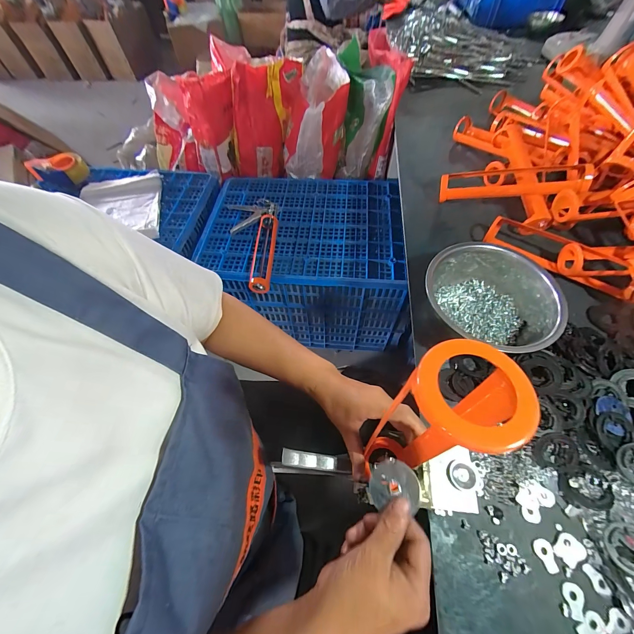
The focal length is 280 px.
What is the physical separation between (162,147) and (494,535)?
1.450 m

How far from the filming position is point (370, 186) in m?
0.971

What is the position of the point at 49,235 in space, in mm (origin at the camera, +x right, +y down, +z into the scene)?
(-168, -51, 177)

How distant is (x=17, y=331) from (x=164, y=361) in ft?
0.311

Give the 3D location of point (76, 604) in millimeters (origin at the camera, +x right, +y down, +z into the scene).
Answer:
(-129, 154, 152)

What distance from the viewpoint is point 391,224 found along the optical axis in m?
0.855

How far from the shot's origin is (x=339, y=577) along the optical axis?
229 millimetres

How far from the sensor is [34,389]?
6.22 inches

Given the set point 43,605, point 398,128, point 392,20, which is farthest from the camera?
point 392,20

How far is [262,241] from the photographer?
0.844m

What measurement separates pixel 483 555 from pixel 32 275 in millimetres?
477

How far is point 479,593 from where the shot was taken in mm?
296

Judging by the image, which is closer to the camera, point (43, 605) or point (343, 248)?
point (43, 605)

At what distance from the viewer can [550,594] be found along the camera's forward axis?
0.964ft

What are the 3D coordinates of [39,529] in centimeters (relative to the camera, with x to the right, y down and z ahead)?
(-14.6, 11.2, 14.9)

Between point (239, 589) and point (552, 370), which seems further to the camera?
point (552, 370)

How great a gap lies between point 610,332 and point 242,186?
101.8 cm

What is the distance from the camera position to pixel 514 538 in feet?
1.037

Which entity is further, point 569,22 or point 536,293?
point 569,22

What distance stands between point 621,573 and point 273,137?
124.3 centimetres

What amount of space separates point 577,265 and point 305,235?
63.4 cm

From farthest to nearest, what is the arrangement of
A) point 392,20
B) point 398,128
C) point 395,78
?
point 392,20 → point 398,128 → point 395,78

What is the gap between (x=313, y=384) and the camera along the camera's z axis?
36.2 cm
